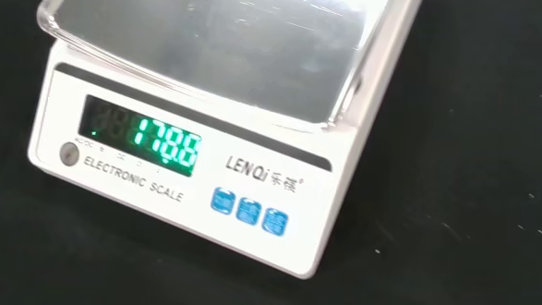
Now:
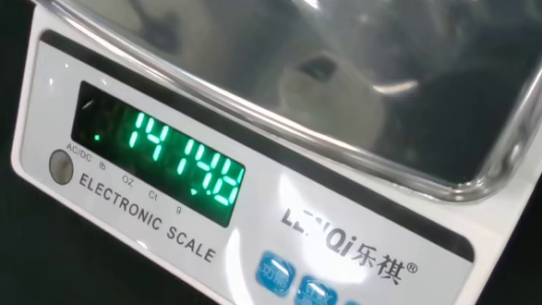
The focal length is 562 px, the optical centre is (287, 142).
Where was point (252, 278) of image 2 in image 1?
[209, 206]
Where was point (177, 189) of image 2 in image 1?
[156, 157]
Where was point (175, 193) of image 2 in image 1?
[154, 161]
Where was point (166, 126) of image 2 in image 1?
[147, 117]
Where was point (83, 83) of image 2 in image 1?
[88, 96]
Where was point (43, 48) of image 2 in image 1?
[57, 75]
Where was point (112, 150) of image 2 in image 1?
[107, 138]
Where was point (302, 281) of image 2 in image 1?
[240, 202]
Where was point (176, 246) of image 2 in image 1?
[156, 194]
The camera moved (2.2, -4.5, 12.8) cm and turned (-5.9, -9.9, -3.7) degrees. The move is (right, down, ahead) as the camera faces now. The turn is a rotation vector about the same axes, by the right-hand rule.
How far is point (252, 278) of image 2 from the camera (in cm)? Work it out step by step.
In image 1: (209, 206)
Lens distortion: small
Without the rotation = (209, 206) rotated by (5.9, 9.9, 3.7) degrees = (305, 145)
Parallax in y = 145 - 278 = -133 px
Pixels from centre = 145 - 142 = 3 px
Depth = (focal length * move down - pixels from centre * move ahead) / parallax = (562 * (-4.5) - 3 * 12.8) / (-133) = (-2529 - 38.4) / (-133) = -2567.4 / (-133) = 19.3 cm
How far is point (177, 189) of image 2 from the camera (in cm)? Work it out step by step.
In image 1: (156, 157)
Lens distortion: small
Without the rotation = (156, 157) rotated by (5.9, 9.9, 3.7) degrees = (256, 94)
Parallax in y = 94 - 189 = -95 px
Pixels from centre = 94 - 142 = -48 px
Depth = (focal length * move down - pixels from centre * move ahead) / parallax = (562 * (-4.5) - (-48) * 12.8) / (-95) = (-2529 - (-614.4)) / (-95) = -1914.6 / (-95) = 20.2 cm
